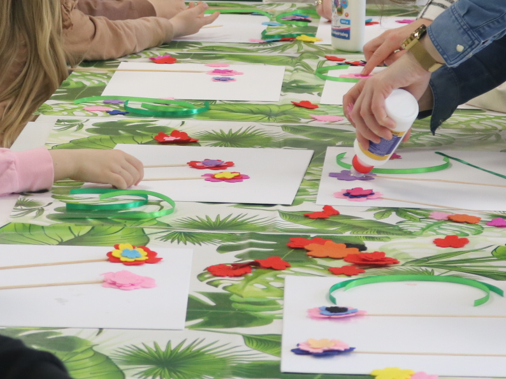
the green ribbon loop seen at (x=417, y=278) depth (from camera) - 2.00m
the white glue bottle seen at (x=348, y=4) depth - 2.90m
the wooden craft stick seen at (x=469, y=355) range from camera - 1.85m
the surface at (x=492, y=262) depth from viewpoint - 2.04m
estimated depth of the surface at (x=283, y=266) - 2.02m
the wooden craft stick seen at (x=469, y=355) to the surface at (x=426, y=258) dist - 0.22m
the surface at (x=235, y=227) z distance from camera - 2.12m
